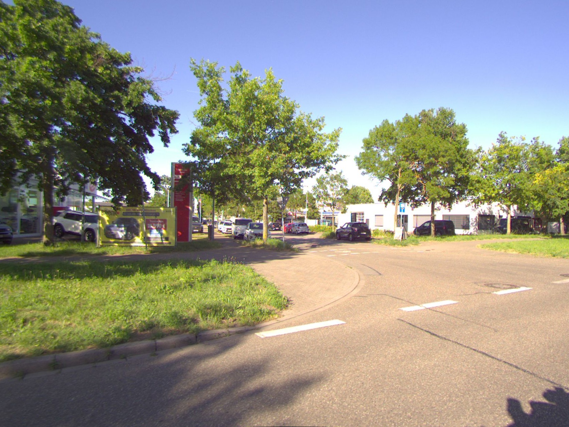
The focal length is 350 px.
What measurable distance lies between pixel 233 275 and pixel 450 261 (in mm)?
8571

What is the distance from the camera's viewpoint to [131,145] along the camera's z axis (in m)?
15.2

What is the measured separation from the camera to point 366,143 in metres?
25.2

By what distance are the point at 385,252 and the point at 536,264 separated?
5.83 m

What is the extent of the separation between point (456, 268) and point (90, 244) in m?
14.9

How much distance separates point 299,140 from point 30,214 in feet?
68.4

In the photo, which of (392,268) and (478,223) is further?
(478,223)

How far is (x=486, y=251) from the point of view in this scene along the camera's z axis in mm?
18375

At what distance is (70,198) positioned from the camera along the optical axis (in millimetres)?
33423

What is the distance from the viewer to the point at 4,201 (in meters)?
26.6

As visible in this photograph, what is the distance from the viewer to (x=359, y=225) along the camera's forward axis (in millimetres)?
29843

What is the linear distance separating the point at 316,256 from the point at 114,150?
9.22 meters

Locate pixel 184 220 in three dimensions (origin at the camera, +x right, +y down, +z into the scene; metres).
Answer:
(-6.39, 0.42, 22.63)

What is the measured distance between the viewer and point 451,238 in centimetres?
2571

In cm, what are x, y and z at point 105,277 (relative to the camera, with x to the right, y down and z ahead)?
(-415, 142, 823)

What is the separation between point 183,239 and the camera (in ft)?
65.5

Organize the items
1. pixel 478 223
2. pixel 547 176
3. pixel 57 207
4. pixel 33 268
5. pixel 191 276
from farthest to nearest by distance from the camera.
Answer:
pixel 478 223 > pixel 547 176 > pixel 57 207 > pixel 33 268 > pixel 191 276

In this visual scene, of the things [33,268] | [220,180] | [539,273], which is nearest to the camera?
[33,268]

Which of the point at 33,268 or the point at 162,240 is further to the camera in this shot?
the point at 162,240

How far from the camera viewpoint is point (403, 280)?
29.6 ft

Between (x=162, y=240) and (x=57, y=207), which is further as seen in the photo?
(x=57, y=207)

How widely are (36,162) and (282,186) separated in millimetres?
11887

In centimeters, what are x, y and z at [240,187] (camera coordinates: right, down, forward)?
(-256, -146, 2043)
